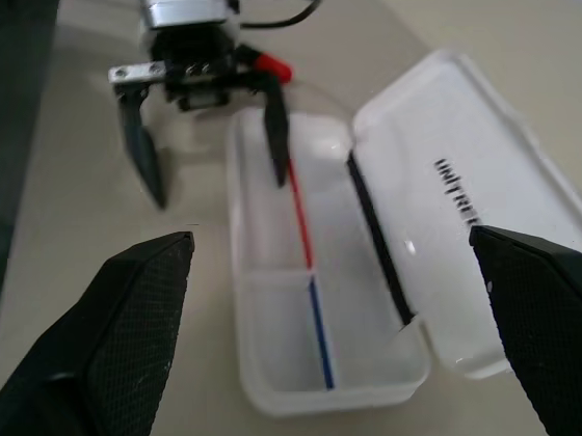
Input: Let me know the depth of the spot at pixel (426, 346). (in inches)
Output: Approximately 8.7 in.
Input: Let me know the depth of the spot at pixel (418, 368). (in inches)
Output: Approximately 8.3 in.
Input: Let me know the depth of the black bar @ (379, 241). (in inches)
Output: Approximately 10.0 in.
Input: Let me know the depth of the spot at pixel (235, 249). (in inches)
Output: Approximately 9.9 in.
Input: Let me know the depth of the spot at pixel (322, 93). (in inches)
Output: Approximately 13.0 in.
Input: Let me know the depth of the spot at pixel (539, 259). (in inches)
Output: Approximately 2.9 in.
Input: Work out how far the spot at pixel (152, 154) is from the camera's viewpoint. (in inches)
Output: Approximately 9.7 in.
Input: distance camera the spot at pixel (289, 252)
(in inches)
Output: Approximately 10.0 in.
